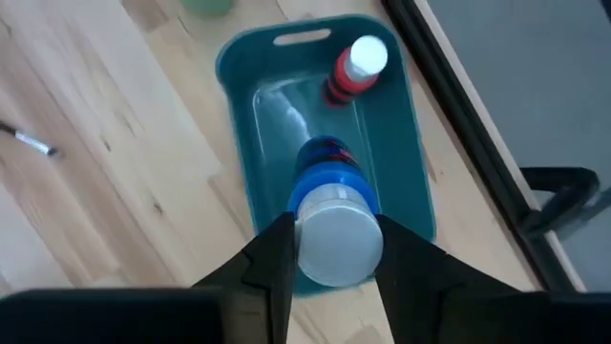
[INFO] depth to the spot at <321, 254>: 3.6 inches.
[INFO] farther from lens, the spot at <354, 212> or the spot at <596, 34>: The spot at <596, 34>.
[INFO] farther object (the spot at <120, 301> | the spot at <411, 294>): The spot at <411, 294>.
[INFO] the spot at <524, 24> to the spot at <354, 212> dist: 57.2 inches.
[INFO] range to the spot at <378, 138>: 12.0 inches.
[INFO] lens-to-spot at <524, 24> distance: 45.4 inches.
[INFO] distance between the spot at <411, 294> and the spot at <321, 254>: 1.1 inches.
